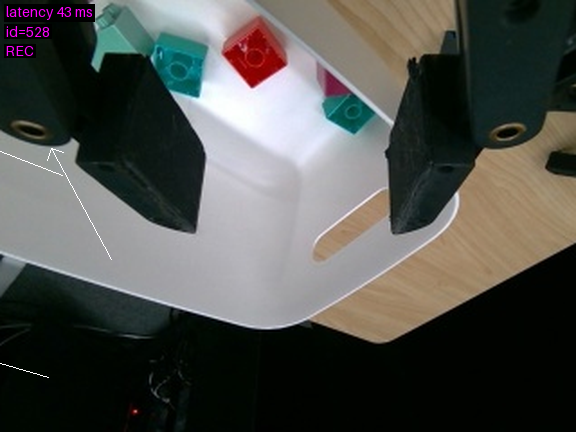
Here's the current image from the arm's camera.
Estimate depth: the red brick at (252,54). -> The distance from the camera to the red brick at (252,54) is 0.272 m.
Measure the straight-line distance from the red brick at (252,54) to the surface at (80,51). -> The vector from the red brick at (252,54) to the surface at (80,51) has a length of 0.216 m.
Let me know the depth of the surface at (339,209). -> As far as I can tell, the surface at (339,209) is 0.304 m from the camera.
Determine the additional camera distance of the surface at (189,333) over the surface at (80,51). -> With the surface at (80,51) set to zero depth, the surface at (189,333) sits at 1.590 m.
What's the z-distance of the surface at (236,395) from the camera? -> Seen from the camera, the surface at (236,395) lies at a depth of 1.308 m.
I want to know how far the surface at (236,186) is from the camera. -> The image puts the surface at (236,186) at a depth of 0.358 m.
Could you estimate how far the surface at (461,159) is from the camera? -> The surface at (461,159) has a depth from the camera of 0.068 m.
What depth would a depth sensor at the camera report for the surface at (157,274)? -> The distance from the camera to the surface at (157,274) is 0.263 m.
